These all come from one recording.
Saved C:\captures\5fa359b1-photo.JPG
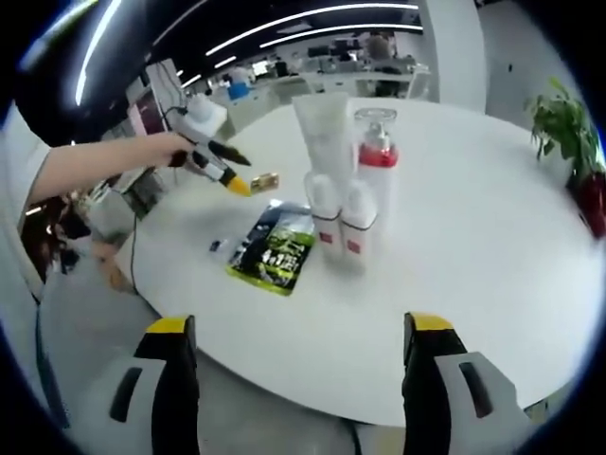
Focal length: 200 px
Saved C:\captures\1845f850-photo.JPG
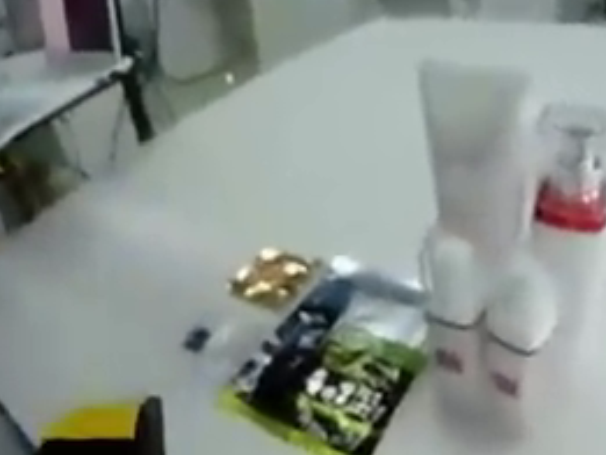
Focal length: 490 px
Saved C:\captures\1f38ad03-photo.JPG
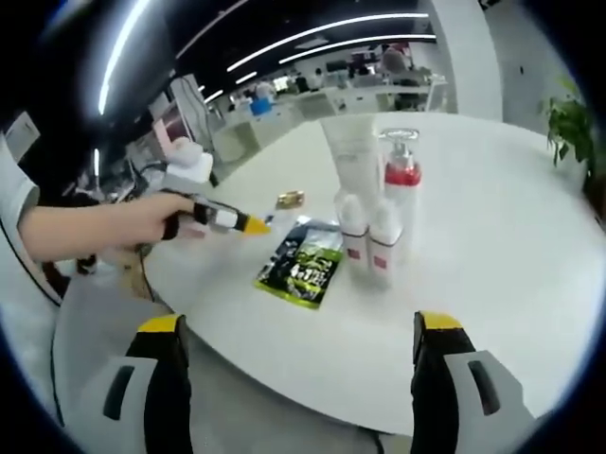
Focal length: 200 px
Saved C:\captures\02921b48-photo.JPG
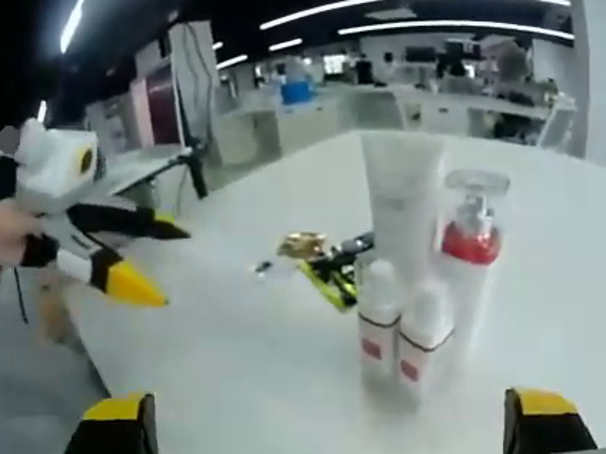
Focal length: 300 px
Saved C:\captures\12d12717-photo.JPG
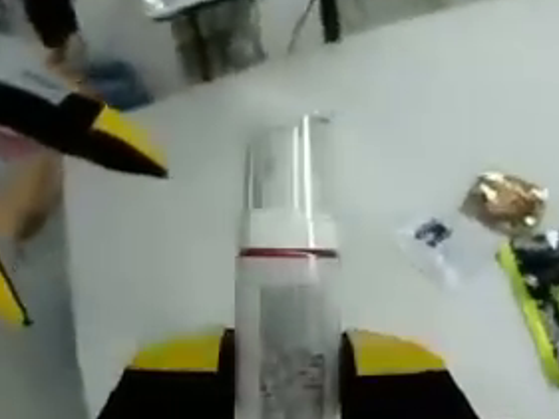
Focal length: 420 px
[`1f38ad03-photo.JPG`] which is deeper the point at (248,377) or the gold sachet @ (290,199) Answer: The gold sachet @ (290,199)
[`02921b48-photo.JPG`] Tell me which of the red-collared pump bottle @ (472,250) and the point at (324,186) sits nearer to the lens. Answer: The red-collared pump bottle @ (472,250)
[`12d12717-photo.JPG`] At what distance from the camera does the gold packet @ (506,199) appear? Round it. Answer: 30 cm
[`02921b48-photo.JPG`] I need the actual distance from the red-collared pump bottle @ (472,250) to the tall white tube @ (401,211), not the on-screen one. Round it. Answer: 6 cm
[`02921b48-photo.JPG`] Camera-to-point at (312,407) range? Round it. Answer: 22 cm
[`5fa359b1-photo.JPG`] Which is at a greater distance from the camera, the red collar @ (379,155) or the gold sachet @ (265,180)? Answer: The gold sachet
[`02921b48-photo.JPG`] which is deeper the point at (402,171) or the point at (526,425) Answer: The point at (402,171)
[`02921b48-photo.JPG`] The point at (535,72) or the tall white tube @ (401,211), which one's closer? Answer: The tall white tube @ (401,211)
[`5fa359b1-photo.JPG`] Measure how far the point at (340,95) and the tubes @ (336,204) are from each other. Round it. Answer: 10 cm
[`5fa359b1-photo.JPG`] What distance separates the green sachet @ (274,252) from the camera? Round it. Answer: 28 cm
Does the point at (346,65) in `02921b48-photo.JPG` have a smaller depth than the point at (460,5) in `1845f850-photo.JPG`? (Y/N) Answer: N
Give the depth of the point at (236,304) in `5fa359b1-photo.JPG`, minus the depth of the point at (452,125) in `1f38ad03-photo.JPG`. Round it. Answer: -32 cm
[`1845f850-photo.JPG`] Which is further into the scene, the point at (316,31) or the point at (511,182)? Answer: The point at (316,31)
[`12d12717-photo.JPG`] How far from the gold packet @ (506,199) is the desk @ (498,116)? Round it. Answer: 14 cm
